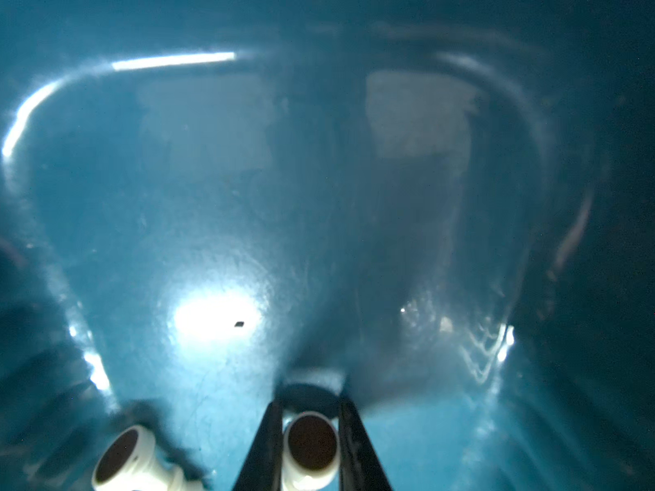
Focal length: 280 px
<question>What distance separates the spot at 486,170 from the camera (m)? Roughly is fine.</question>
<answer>0.06m</answer>
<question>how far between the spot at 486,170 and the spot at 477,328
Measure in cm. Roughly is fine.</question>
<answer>4cm</answer>
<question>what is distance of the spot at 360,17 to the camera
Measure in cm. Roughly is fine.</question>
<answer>5cm</answer>
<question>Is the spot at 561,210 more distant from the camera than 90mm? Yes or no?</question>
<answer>no</answer>
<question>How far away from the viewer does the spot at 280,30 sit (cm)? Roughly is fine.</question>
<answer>5cm</answer>
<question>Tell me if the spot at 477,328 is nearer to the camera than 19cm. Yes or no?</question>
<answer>yes</answer>
